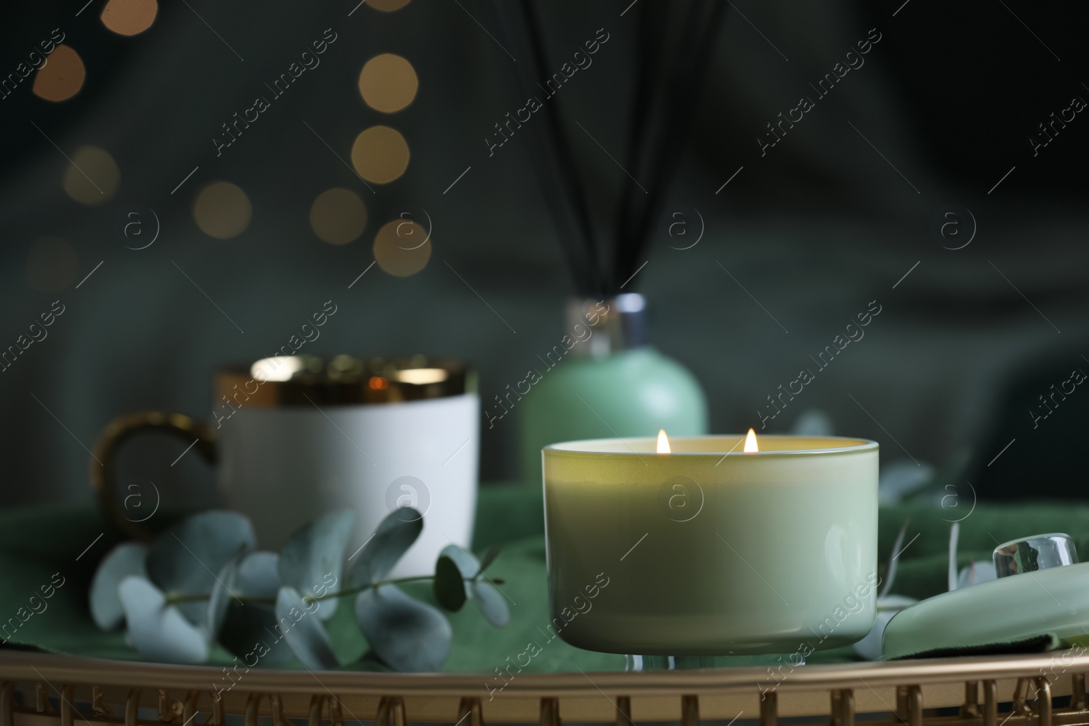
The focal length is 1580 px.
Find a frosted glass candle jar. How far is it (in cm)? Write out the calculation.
Pixel: (710, 543)
Edges: (547, 546), (874, 543)
Span in the image = √((874 − 547)² + (546 − 543)²) = 327 px
Real span ≈ 8.3 cm
Depth = focal length × real span ÷ span in the image = 1580 × 8.3 ÷ 327 = 40.1 cm
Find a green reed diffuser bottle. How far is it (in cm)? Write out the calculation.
Pixel: (607, 384)
Edges: (522, 419), (670, 358)
Span in the image = √((670 − 522)² + (419 − 358)²) = 160 px
Real span ≈ 6.8 cm
Depth = focal length × real span ÷ span in the image = 1580 × 6.8 ÷ 160 = 67.2 cm
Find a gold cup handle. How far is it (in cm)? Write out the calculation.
Pixel: (128, 432)
Edges: (97, 497), (188, 416)
Span in the image = √((188 − 97)² + (497 − 416)²) = 122 px
Real span ≈ 4.2 cm
Depth = focal length × real span ÷ span in the image = 1580 × 4.2 ÷ 122 = 54.4 cm
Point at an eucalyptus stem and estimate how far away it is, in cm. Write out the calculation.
Pixel: (310, 599)
Edges: (167, 602), (500, 579)
Span in the image = √((500 − 167)² + (602 − 579)²) = 334 px
Real span ≈ 10.0 cm
Depth = focal length × real span ÷ span in the image = 1580 × 10.0 ÷ 334 = 47.3 cm
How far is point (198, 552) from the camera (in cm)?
48.8
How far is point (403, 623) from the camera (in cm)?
44.1
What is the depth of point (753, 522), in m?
0.399
